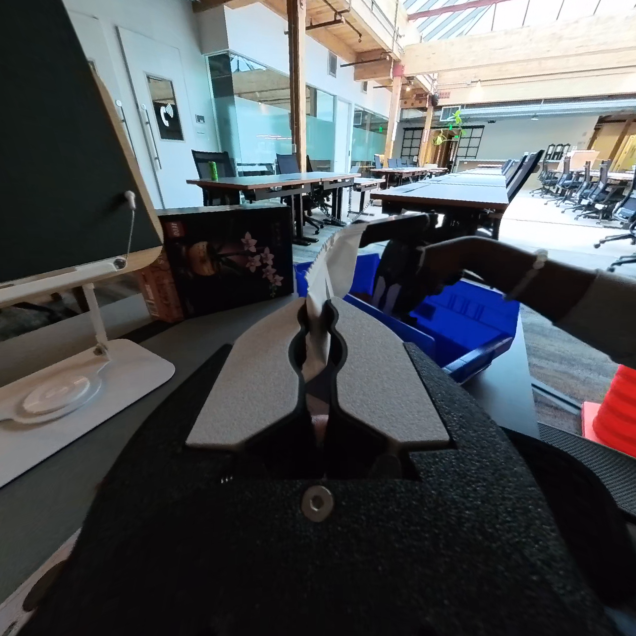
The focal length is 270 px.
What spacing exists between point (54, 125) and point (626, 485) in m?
0.753

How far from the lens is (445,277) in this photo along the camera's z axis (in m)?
0.371

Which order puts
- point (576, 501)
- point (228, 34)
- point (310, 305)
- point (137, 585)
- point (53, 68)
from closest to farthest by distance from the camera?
point (137, 585)
point (310, 305)
point (576, 501)
point (53, 68)
point (228, 34)

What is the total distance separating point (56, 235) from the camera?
0.274m

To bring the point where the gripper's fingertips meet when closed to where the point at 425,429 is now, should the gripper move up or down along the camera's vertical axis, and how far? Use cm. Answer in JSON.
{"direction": "down", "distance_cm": 3.7}

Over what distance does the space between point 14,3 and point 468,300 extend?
0.614 metres

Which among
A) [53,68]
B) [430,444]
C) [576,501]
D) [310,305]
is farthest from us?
[53,68]

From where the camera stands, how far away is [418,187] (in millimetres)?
2002

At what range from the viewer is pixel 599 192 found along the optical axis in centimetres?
432.8

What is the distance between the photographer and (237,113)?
15.586 feet

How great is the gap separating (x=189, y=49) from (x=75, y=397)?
6241 millimetres

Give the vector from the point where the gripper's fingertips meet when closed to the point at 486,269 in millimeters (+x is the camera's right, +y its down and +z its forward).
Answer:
(221, -55, 206)

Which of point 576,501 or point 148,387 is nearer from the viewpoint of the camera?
point 576,501

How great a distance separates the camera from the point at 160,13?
3.855m

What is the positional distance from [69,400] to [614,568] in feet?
1.769

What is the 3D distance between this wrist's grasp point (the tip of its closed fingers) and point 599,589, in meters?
0.283

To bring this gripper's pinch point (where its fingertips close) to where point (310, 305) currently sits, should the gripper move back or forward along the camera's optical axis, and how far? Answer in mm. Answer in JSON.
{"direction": "back", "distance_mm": 26}

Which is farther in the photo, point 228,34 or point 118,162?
point 228,34

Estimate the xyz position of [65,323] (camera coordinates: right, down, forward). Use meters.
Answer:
(-0.472, 0.010, 0.498)

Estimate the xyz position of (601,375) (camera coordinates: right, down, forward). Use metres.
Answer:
(1.475, 0.299, 1.387)

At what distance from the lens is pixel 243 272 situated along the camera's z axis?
53.6 cm

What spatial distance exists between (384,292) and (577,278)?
21.8cm

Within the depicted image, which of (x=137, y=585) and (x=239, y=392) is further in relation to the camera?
(x=239, y=392)

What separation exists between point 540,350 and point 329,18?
22.102 feet

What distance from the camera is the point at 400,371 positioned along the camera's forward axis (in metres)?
0.083

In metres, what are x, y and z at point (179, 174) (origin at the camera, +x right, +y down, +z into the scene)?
(-2.438, -2.525, 4.681)

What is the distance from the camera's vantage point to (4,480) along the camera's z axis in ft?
0.820
